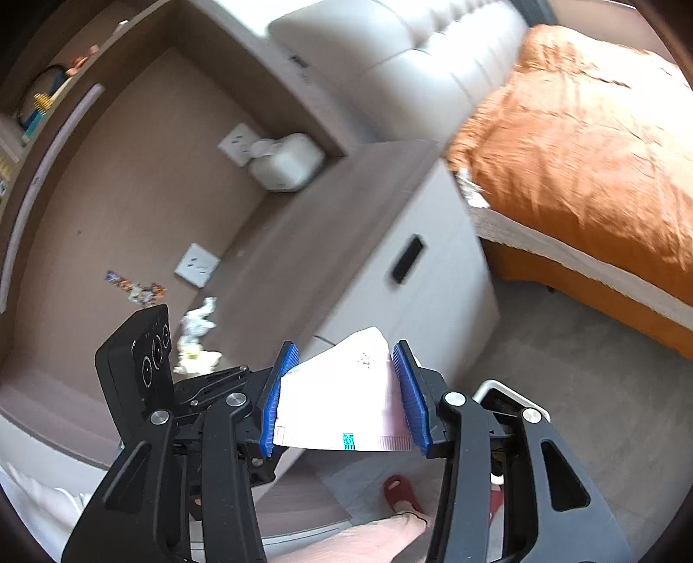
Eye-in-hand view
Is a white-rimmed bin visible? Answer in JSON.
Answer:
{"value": true}
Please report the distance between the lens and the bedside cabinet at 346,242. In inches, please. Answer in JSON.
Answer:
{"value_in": 13.0}
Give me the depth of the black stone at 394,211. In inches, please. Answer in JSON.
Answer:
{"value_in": null}
